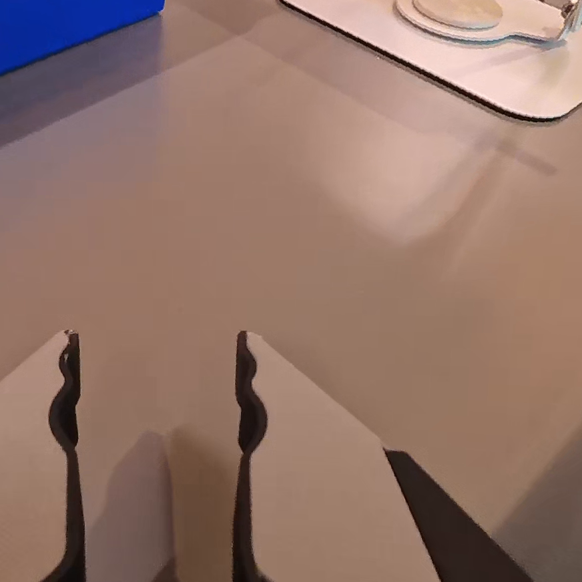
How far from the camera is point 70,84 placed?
0.327 m

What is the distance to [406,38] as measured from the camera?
0.440 meters

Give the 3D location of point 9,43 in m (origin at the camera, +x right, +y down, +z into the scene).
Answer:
(-0.166, -0.141, 0.309)

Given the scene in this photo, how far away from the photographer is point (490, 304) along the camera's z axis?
27.3 centimetres

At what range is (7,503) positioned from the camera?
6.9cm

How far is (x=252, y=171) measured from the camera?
305mm

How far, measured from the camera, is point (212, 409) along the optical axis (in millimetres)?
196

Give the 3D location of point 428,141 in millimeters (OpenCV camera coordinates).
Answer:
(70, -80, 359)

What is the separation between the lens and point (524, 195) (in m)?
0.340

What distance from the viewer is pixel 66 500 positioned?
71 mm

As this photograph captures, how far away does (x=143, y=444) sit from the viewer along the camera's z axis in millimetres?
179

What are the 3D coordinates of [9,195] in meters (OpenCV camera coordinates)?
(-0.139, -0.046, 0.249)
